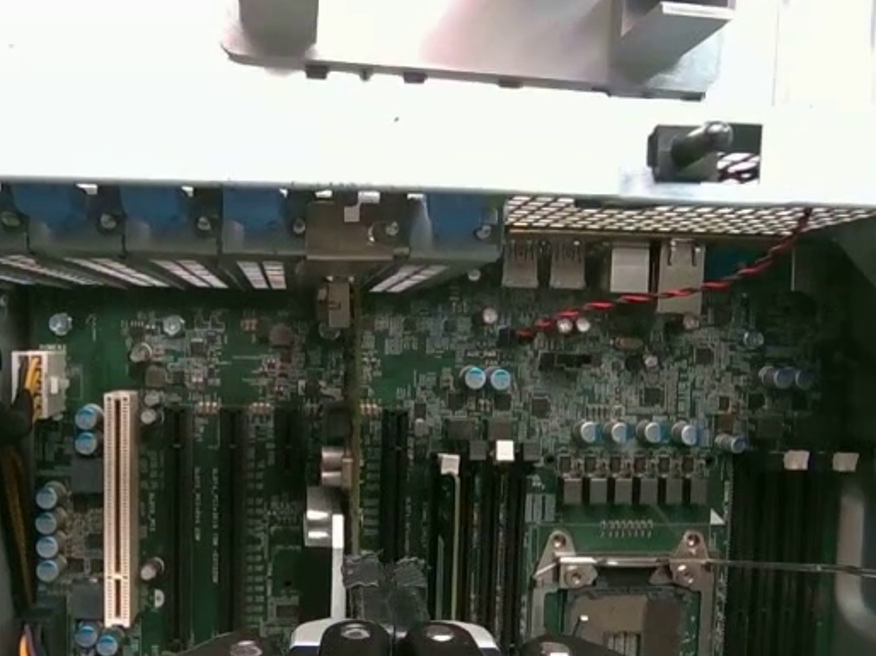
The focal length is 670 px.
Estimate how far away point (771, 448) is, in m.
0.27
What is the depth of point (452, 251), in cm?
15.0
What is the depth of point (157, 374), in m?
0.25
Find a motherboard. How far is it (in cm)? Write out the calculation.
Position in the image: (522, 477)
Opposite edges: (36, 482), (733, 473)
Apparent size = sqrt((733 - 36)**2 + (482 - 473)**2) = 697 px
Physical size ~ 27.5 cm
Depth = focal length * physical size / apparent size = 670 * 27.5 / 697 = 26.4 cm
